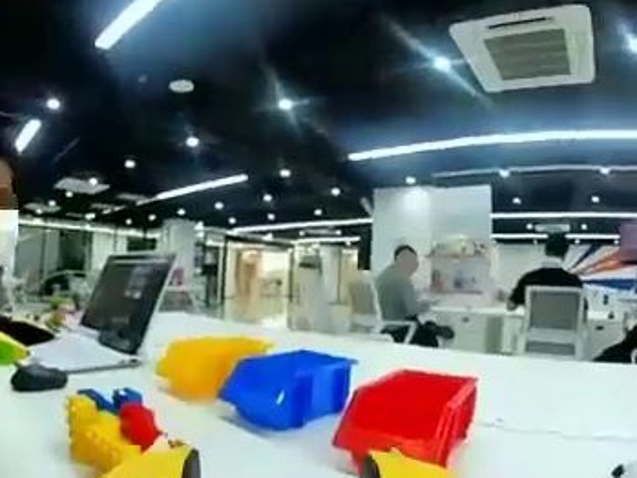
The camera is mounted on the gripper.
the yellow bin seen at (207,363)/the red bin seen at (409,415) closer to camera ... The red bin.
estimated 3D distance, the red bin seen at (409,415) to pixel (230,365) ... 1ft.
closer: the block assembly seen at (108,433) or pixel (198,97) ... The block assembly seen at (108,433).
depth reading for pixel (2,10) ... 6ft.
camera range to pixel (230,365) ... 2ft.
pixel (345,112) depth from viewpoint ... 12ft.
closer to viewer pixel (238,207) vs pixel (391,30) ... Pixel (391,30).
depth of pixel (325,225) ... 17ft.
